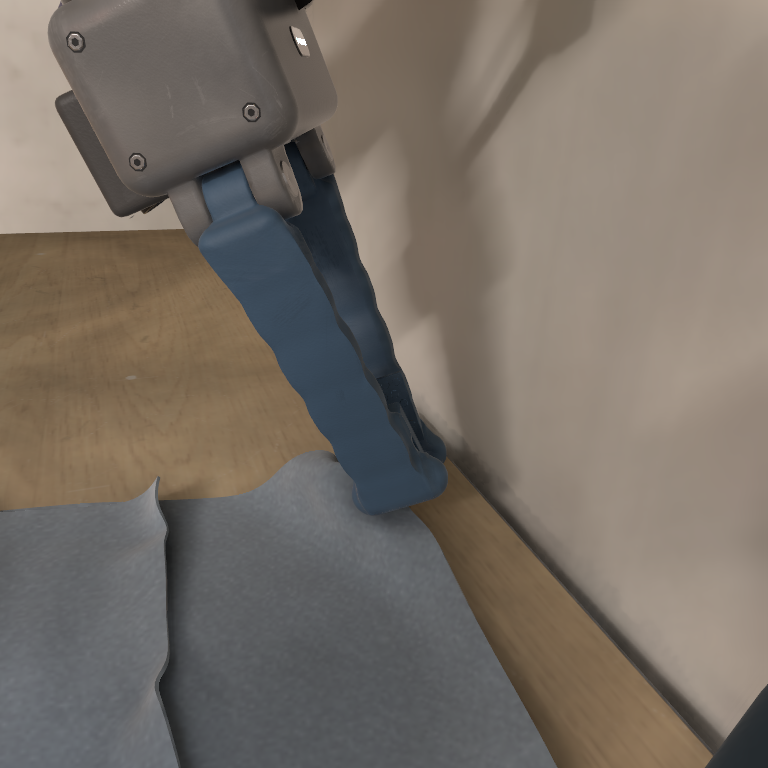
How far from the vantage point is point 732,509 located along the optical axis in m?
0.193

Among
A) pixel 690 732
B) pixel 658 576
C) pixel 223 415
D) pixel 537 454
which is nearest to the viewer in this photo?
pixel 690 732

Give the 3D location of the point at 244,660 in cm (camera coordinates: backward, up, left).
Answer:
(-20.7, -8.6, 4.3)

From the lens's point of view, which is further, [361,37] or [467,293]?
[361,37]

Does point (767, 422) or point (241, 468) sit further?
point (241, 468)

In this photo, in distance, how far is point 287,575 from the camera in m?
0.243

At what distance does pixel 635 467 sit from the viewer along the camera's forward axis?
0.751ft

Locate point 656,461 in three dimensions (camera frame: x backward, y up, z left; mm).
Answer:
(-219, -26, -90)

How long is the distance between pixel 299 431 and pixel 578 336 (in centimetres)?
15.4

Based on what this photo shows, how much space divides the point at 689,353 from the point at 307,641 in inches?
5.91

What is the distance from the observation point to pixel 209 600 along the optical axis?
230 millimetres

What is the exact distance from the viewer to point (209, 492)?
289mm

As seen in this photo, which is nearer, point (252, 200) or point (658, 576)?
point (252, 200)

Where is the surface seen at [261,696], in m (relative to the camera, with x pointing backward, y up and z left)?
(-0.196, -0.092, 0.036)

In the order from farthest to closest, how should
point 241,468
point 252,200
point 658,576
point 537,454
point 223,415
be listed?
point 223,415 → point 241,468 → point 537,454 → point 658,576 → point 252,200

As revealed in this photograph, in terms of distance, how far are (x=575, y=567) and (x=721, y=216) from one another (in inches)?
5.78

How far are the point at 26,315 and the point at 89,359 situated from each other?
0.335 feet

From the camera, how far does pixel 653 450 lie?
0.220 metres

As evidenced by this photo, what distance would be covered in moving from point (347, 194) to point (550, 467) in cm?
27.6

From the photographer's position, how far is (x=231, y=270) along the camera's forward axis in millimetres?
168

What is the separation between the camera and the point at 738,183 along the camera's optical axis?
0.179 metres

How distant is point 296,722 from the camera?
18.9cm

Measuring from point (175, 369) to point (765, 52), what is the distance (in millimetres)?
332
